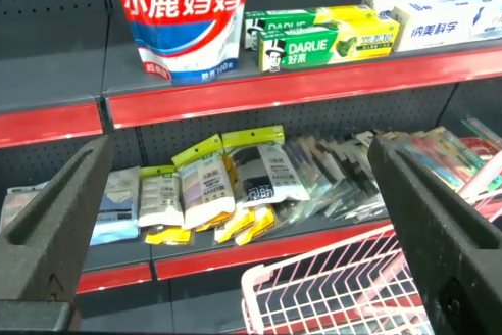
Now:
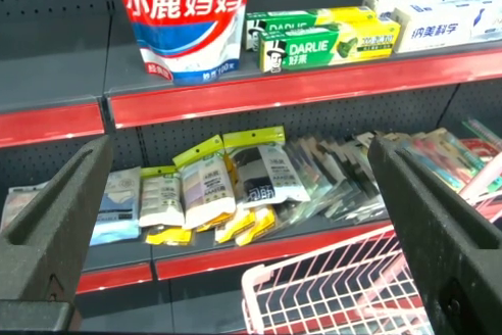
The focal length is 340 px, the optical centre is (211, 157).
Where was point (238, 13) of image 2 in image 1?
[236, 12]
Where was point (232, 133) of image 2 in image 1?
[231, 132]
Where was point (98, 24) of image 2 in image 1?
[96, 23]
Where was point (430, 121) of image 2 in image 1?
[429, 119]
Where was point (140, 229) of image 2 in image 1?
[139, 229]
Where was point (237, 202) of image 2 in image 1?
[236, 202]
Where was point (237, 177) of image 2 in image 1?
[236, 176]
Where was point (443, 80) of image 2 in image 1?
[442, 78]
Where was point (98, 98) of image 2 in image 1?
[96, 98]
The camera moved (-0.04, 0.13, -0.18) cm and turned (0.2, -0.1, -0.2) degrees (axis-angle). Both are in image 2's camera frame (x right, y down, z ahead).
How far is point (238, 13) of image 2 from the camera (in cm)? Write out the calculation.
In image 1: (236, 12)
Lens distortion: small
Corrected for the turn = (236, 12) rotated by (-0.2, 0.1, 0.2) degrees = (237, 13)
Shift in x = 237 − 238 = -1 px, too small to triangulate
Estimated depth ≈ 39.3 cm
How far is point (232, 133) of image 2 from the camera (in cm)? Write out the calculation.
In image 1: (231, 132)
Lens distortion: small
Corrected for the turn = (231, 132) rotated by (-0.2, 0.1, 0.2) degrees = (232, 133)
Shift in x = 232 − 232 = 0 px, too small to triangulate
Estimated depth ≈ 88.9 cm
